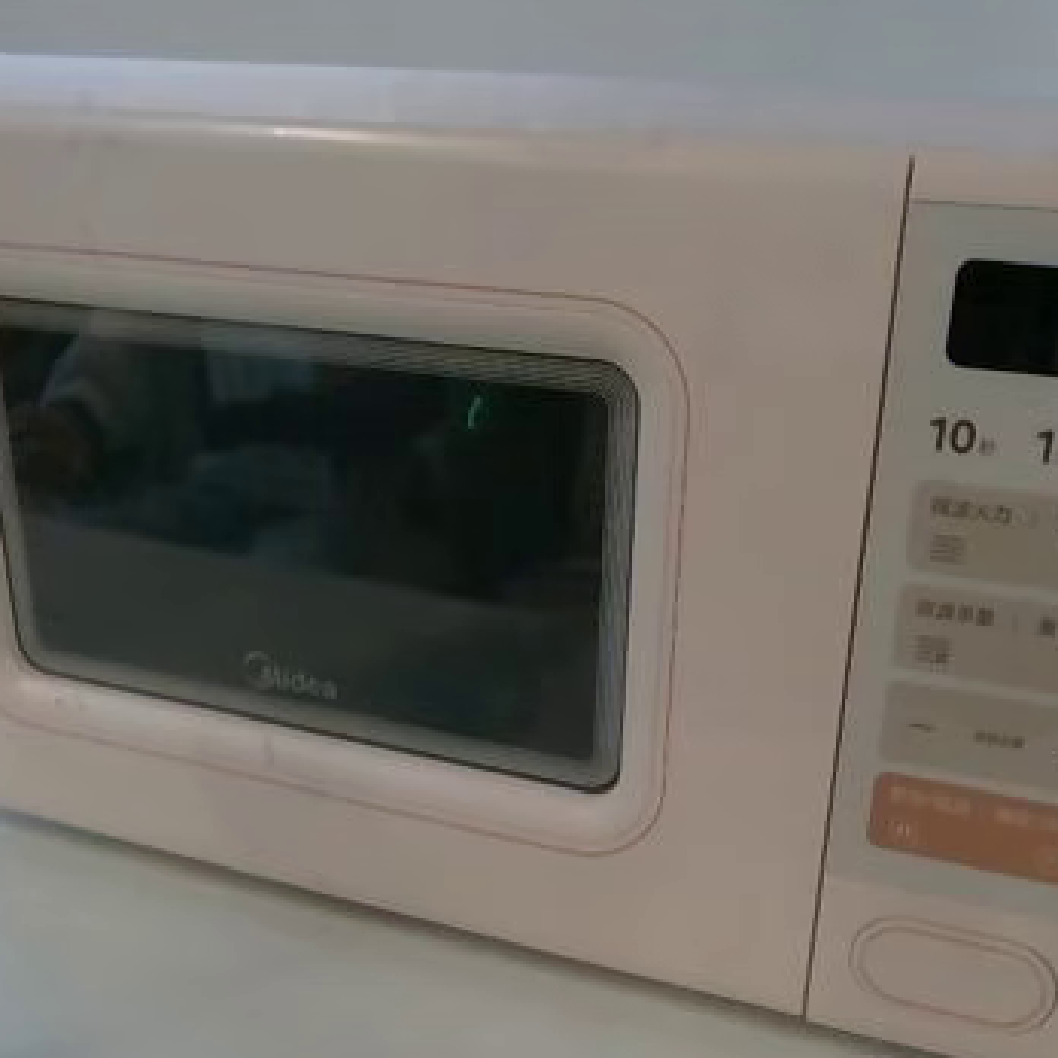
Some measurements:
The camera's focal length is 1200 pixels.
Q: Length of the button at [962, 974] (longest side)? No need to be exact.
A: That's around 6 cm.
